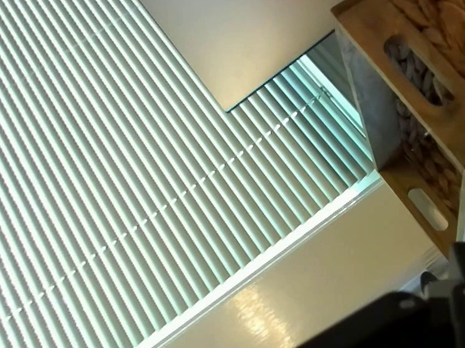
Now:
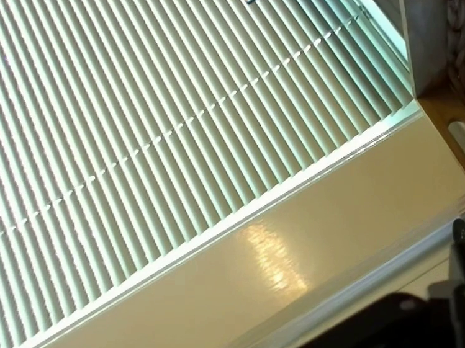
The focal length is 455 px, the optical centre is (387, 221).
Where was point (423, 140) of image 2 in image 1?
[388, 204]
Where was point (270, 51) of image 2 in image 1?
[243, 132]
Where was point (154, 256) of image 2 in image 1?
[149, 332]
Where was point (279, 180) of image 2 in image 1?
[261, 250]
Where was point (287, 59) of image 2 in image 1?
[259, 138]
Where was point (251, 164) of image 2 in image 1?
[234, 237]
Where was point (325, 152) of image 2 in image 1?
[301, 221]
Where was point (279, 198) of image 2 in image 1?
[264, 265]
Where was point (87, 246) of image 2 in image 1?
[83, 328]
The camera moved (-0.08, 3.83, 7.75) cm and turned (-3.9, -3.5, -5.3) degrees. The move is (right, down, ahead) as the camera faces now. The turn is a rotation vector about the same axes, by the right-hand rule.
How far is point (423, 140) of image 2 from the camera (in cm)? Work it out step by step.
In image 1: (388, 204)
Lens distortion: small
Without the rotation = (388, 204) rotated by (3.9, 3.5, 5.3) degrees = (419, 174)
Shift in y = 174 − 140 = 34 px
Pixels from centre = 174 − 221 = -47 px
Depth = (focal length × move down − pixels from centre × move ahead) ÷ shift = (455 × 3.83 − (-47) × 7.75) ÷ 34 = (1742.65 − (-364.25)) ÷ 34 = 2106.9 ÷ 34 = 62.0 cm
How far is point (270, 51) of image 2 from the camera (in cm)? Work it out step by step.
In image 1: (243, 132)
Lens distortion: small
Without the rotation = (243, 132) rotated by (3.9, 3.5, 5.3) degrees = (281, 89)
Shift in y = 89 − 51 = 38 px
Pixels from centre = 89 − 221 = -132 px
Depth = (focal length × move down − pixels from centre × move ahead) ÷ shift = (455 × 3.83 − (-132) × 7.75) ÷ 38 = (1742.65 − (-1023)) ÷ 38 = 2765.65 ÷ 38 = 72.8 cm
